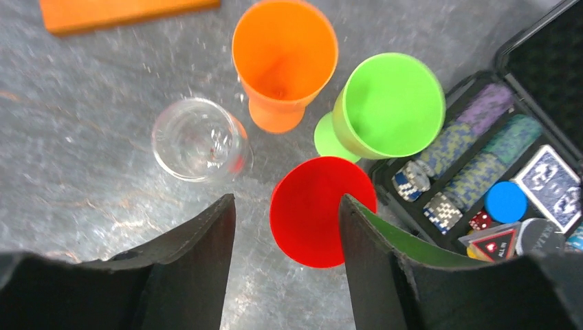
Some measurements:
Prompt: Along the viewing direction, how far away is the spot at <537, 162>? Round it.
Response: About 36 cm

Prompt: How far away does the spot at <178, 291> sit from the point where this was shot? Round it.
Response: About 7 cm

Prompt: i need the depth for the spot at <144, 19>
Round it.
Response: About 38 cm

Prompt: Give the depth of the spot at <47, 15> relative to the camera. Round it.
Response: About 36 cm

